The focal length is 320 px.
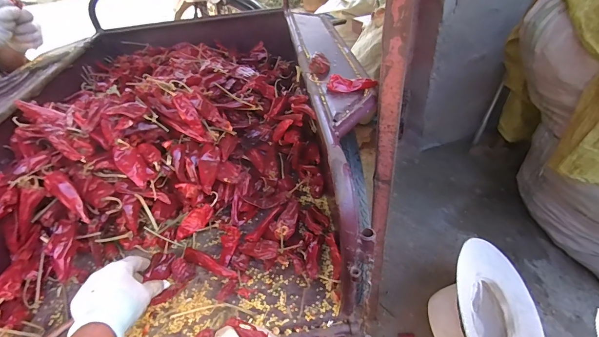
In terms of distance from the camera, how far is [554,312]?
0.775 m

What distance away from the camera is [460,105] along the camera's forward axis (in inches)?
47.52

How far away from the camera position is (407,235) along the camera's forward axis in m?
1.001

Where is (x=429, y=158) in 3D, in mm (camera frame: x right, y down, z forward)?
(527, -40, 1284)

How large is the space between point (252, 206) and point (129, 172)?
8.24 inches

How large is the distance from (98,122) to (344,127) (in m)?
0.407

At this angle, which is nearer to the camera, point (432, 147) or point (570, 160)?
point (570, 160)

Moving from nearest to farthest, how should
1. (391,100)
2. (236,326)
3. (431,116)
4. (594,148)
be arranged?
(236,326) → (391,100) → (594,148) → (431,116)

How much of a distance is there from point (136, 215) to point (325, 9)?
194.3 cm

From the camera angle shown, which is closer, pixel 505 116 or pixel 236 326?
pixel 236 326

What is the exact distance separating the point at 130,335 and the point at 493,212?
1062 mm

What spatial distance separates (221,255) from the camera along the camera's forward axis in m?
0.521

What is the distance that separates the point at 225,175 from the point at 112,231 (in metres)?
0.222

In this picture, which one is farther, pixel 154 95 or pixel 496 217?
pixel 496 217

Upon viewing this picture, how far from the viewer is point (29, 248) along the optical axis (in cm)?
50.1

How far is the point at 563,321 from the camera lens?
750 mm

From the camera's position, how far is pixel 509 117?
1.061 m

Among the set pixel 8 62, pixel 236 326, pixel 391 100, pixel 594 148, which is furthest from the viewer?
pixel 8 62

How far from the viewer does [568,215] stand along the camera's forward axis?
82.8 centimetres

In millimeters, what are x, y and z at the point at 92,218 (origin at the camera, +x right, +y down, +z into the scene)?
(-357, 86, 550)

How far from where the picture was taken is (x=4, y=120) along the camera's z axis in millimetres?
516

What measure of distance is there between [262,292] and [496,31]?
1134 millimetres

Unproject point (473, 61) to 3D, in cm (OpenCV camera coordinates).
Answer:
(61.2, -37.6, 111.6)
